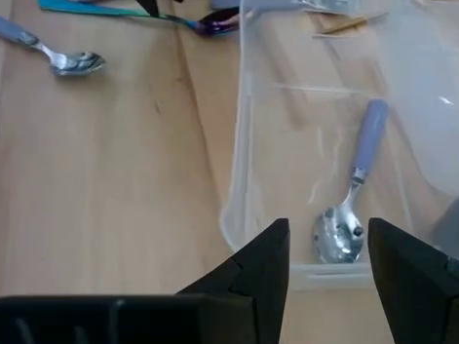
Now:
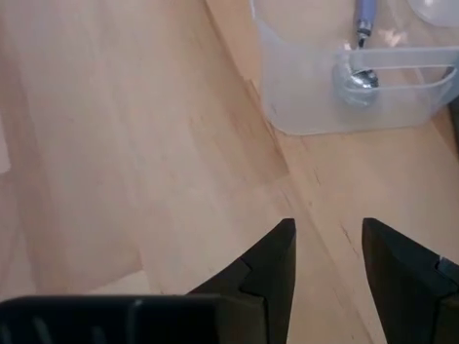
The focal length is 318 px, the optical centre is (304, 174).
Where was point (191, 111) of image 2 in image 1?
[167, 256]
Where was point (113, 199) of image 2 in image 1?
out of view
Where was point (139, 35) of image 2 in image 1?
[135, 168]
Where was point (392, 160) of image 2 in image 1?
[368, 328]
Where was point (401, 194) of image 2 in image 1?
out of view
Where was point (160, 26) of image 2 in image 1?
[156, 160]
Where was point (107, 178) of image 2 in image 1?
hidden
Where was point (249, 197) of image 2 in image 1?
out of view
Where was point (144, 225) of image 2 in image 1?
out of view
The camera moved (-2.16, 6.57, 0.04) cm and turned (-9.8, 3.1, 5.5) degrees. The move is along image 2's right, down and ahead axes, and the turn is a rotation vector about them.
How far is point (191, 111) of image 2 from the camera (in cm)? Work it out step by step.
Match in image 1: (167, 256)
Lens distortion: small
Without the rotation = (167, 256) rotated by (9.8, -3.1, -5.5) degrees = (157, 215)
Shift in y = 215 − 111 = 104 px
Pixels from centre = 215 − 174 = 41 px
Depth = (focal length × move down − pixels from centre × move ahead) / shift = (318 × 6.57 − 41 × 0.04) / 104 = (2089.26 − 1.64) / 104 = 2087.62 / 104 = 20.1 cm
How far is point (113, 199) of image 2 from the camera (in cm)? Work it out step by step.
Match in image 1: out of view, so can't triangulate
Depth by eye ≈ 17.1 cm
